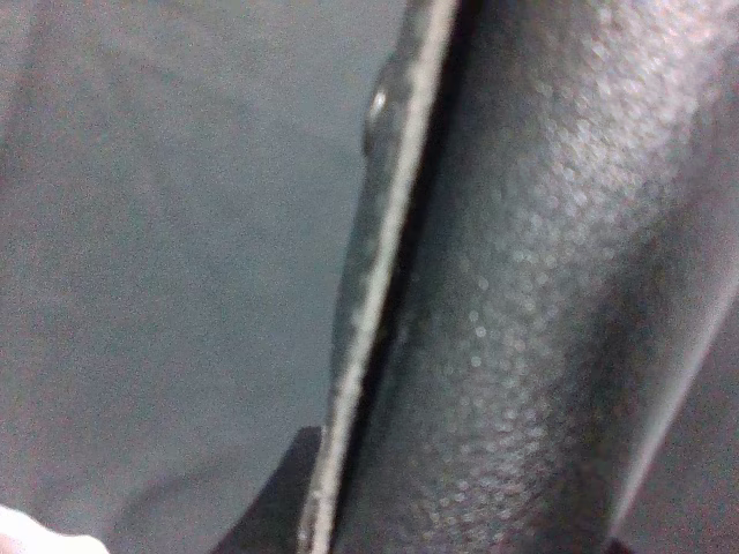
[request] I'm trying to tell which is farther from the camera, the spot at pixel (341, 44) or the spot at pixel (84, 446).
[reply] the spot at pixel (84, 446)
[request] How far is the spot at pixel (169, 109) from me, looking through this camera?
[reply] ~28.3 centimeters
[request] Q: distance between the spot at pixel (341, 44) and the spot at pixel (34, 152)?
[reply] ~13.2 centimeters
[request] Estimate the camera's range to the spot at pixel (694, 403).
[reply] ~31.6 centimeters
